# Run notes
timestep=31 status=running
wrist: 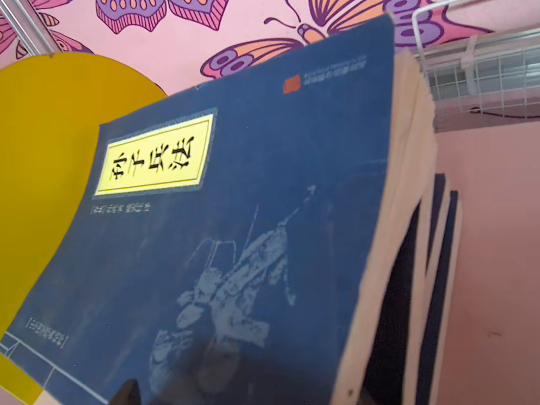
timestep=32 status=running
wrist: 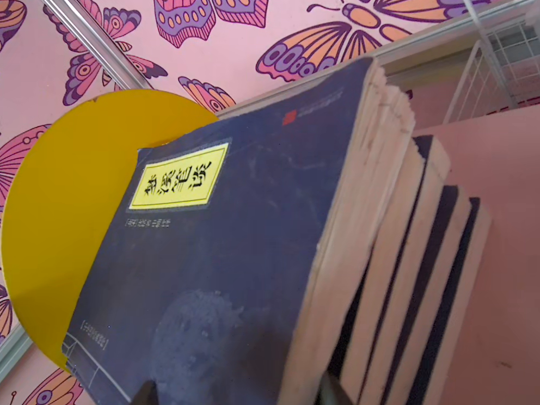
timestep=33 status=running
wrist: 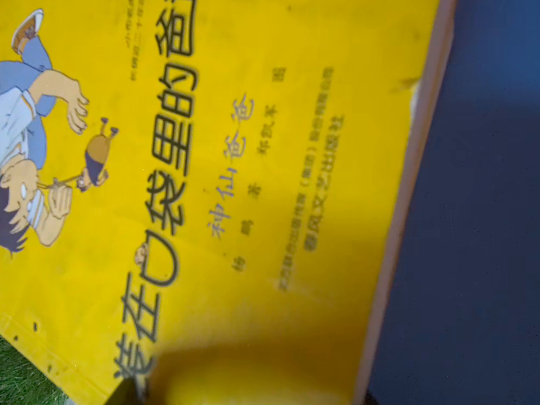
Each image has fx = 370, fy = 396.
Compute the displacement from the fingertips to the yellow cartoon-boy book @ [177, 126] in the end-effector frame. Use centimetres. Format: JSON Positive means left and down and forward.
{"left_cm": 1.5, "down_cm": -5.6, "forward_cm": 3.8}
